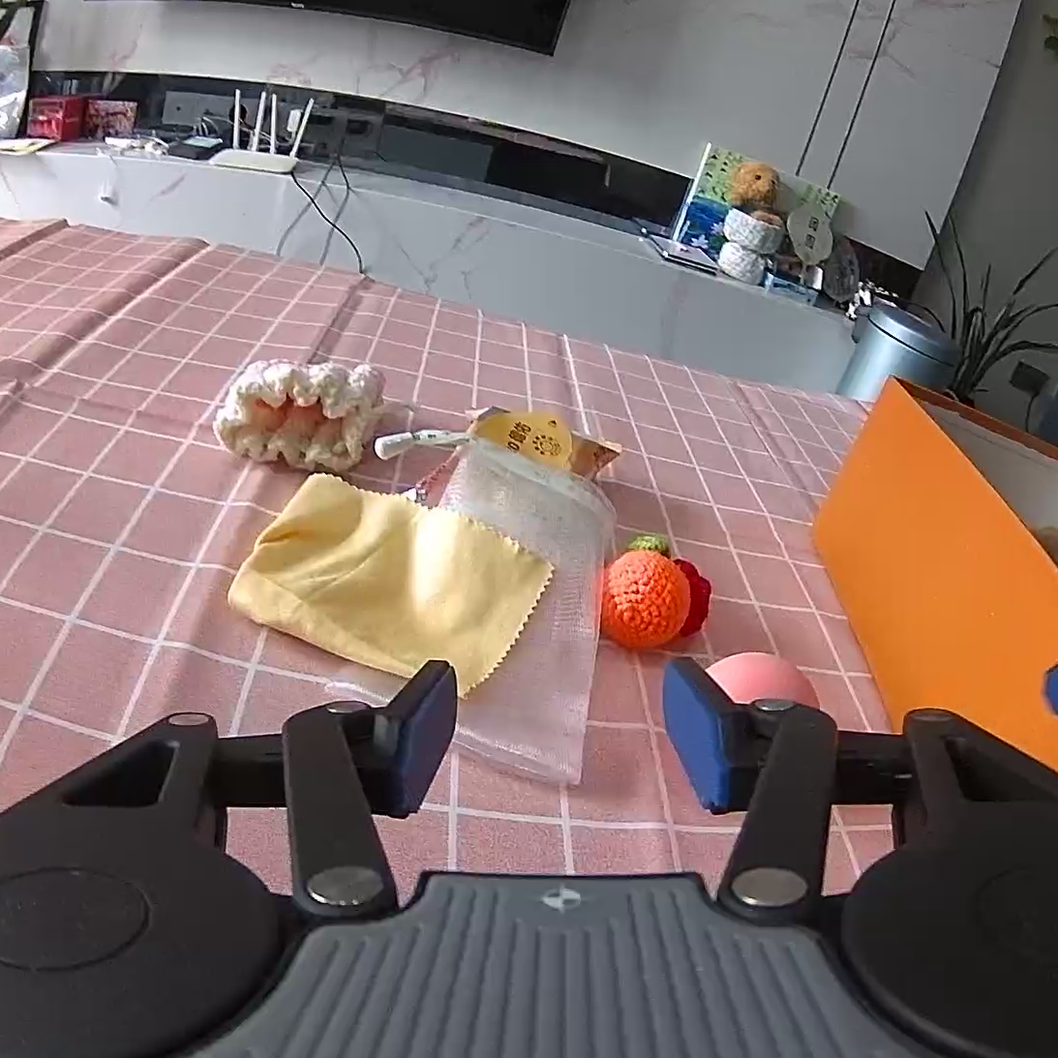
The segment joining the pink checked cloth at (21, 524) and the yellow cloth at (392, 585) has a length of 17.2 centimetres.
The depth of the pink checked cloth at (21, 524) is 24.9 centimetres.
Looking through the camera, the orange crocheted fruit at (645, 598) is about 28.9 centimetres away.
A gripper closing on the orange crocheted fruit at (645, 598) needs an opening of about 3.8 centimetres.
